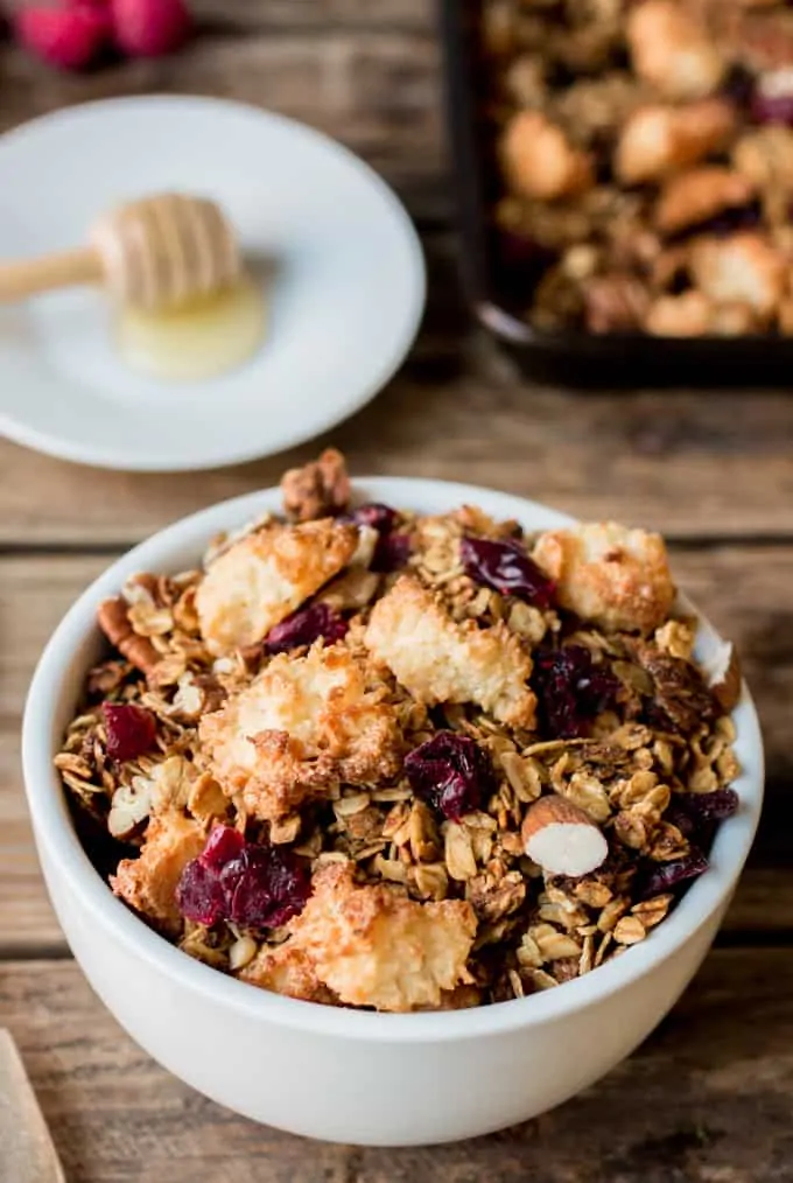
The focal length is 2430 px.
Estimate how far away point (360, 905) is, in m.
0.38
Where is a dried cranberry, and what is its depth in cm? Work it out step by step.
Location: (243, 882)
Opposite edges: (180, 879), (310, 886)
Span in pixels = √((310 - 180)² + (886 - 879)²) = 130 px
True span ≈ 2.1 cm
Depth = focal length × true span / span in pixels = 2430 × 2.1 / 130 = 39.3 cm
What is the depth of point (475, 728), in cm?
40.2
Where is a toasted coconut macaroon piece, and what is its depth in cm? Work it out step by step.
Location: (302, 734)
Opposite edges: (210, 764), (387, 705)
Span in pixels = √((387 - 210)² + (764 - 705)²) = 187 px
True span ≈ 3.0 cm
Depth = focal length × true span / span in pixels = 2430 × 3.0 / 187 = 39.0 cm
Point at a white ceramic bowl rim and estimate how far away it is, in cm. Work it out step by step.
Location: (276, 1005)
Opposite edges: (28, 697), (702, 922)
Span in pixels = √((702 - 28)² + (922 - 697)²) = 711 px
True span ≈ 11.5 cm
Depth = focal length × true span / span in pixels = 2430 × 11.5 / 711 = 39.3 cm
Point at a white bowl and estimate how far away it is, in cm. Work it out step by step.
Location: (331, 1041)
Opposite edges: (23, 763), (609, 1065)
Span in pixels = √((609 - 23)² + (1065 - 763)²) = 659 px
True span ≈ 10.5 cm
Depth = focal length × true span / span in pixels = 2430 × 10.5 / 659 = 38.7 cm
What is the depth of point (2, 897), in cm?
46.5
